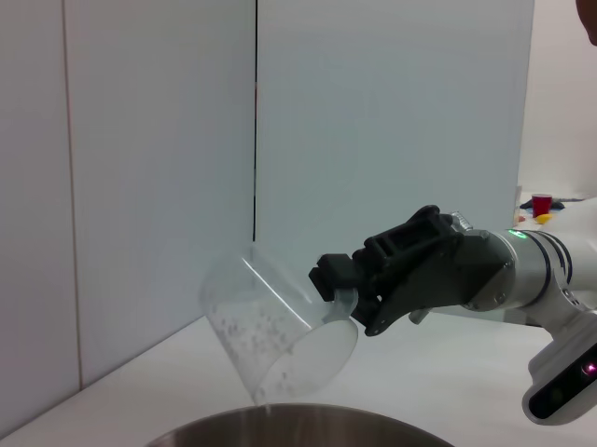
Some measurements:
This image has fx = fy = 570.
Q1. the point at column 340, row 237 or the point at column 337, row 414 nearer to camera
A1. point at column 337, row 414

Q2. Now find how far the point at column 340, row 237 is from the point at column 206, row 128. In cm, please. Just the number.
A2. 27.9

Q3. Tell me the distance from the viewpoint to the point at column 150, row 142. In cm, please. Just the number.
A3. 67.2

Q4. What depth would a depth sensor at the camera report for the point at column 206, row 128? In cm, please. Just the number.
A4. 78.9

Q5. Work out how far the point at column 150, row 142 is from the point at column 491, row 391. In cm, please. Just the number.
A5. 47.2

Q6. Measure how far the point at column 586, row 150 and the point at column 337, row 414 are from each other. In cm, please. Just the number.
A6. 236.4

